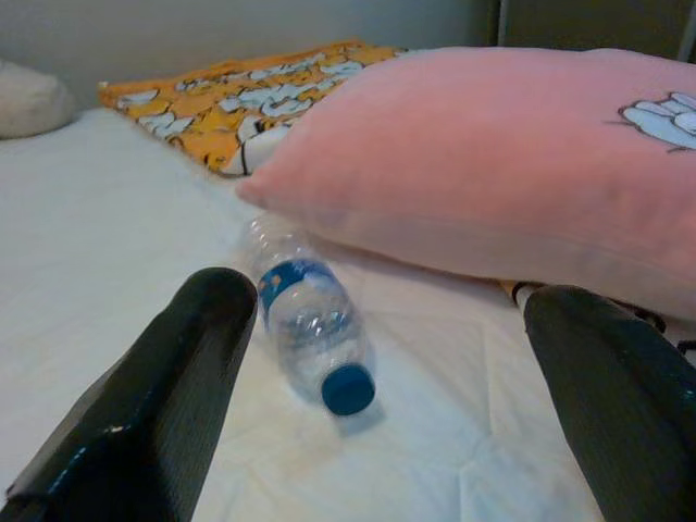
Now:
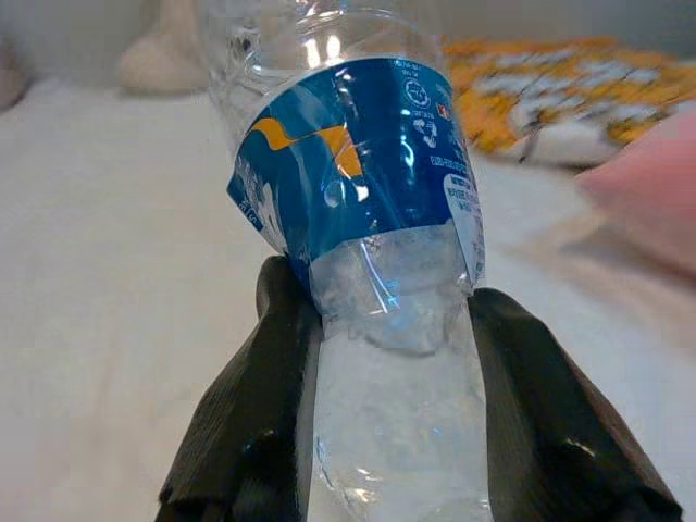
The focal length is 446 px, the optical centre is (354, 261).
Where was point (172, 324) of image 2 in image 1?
out of view
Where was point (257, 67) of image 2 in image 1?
moved
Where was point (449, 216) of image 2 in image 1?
moved
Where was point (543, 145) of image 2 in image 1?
[252, 156]
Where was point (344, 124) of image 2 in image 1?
moved
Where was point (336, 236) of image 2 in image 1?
moved
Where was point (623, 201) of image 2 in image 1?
[267, 201]
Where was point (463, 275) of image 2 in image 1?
moved
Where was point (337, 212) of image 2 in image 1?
moved
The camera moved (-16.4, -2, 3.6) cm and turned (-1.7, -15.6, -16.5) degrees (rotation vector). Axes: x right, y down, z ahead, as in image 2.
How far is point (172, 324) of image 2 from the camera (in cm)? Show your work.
Same point in image 1: out of view, so can't triangulate
Depth by eye: about 34.6 cm
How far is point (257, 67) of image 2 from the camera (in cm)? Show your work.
Same point in image 1: it moved, so can't triangulate
Depth by eye: about 10.6 cm
